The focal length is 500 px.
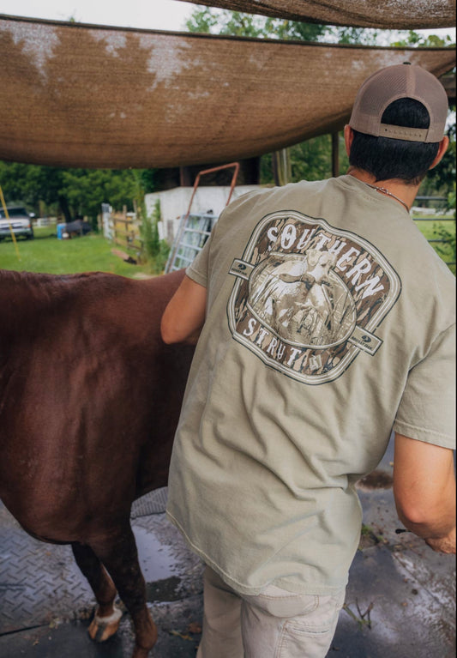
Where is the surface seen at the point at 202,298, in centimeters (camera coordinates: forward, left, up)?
(149, 8, 9)

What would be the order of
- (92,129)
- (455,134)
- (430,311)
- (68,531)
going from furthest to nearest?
(455,134) → (92,129) → (68,531) → (430,311)

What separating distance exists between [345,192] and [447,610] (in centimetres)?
231

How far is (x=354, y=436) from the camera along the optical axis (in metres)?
1.17

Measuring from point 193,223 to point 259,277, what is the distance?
247 inches

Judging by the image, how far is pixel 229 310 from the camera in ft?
4.24

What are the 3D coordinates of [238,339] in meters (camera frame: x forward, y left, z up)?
(1.25, -0.03, -0.03)

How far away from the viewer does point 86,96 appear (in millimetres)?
2066

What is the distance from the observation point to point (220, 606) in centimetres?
171

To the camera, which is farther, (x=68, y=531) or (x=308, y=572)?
(x=68, y=531)

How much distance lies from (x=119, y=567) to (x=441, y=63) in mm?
2810

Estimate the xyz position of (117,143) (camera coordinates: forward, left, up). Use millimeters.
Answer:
(2424, 536, 891)

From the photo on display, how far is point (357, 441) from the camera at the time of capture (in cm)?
118

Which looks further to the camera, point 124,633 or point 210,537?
point 124,633

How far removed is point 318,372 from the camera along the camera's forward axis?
1159 mm

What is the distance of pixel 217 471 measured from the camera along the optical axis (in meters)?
1.29

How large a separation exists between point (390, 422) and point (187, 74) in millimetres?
1720

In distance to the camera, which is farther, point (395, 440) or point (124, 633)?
point (124, 633)

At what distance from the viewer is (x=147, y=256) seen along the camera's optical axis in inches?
371

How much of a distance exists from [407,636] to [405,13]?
2.76 metres

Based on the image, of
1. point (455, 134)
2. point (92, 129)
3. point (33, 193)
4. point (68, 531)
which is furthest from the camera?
point (33, 193)

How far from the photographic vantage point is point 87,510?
1.89m

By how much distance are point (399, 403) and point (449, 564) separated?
7.31 feet
